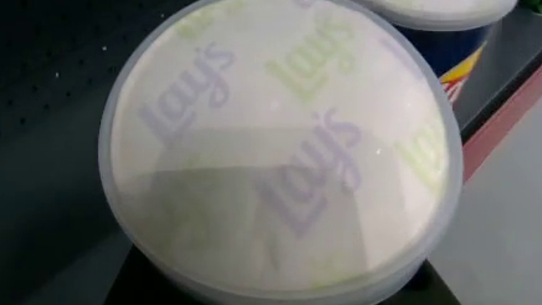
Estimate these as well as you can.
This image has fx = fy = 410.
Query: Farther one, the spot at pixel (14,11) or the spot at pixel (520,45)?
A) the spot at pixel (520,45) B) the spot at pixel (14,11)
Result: A) the spot at pixel (520,45)
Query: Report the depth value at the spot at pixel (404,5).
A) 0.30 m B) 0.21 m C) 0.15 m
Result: C) 0.15 m
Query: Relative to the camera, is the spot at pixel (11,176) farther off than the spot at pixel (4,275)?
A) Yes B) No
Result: A) Yes
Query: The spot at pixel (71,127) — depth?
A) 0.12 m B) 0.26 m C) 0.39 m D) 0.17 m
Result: C) 0.39 m
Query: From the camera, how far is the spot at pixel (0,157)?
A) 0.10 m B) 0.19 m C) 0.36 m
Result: C) 0.36 m
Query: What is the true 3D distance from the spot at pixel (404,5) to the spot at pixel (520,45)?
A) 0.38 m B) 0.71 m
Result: A) 0.38 m
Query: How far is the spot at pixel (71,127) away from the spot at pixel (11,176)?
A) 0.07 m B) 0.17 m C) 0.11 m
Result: A) 0.07 m
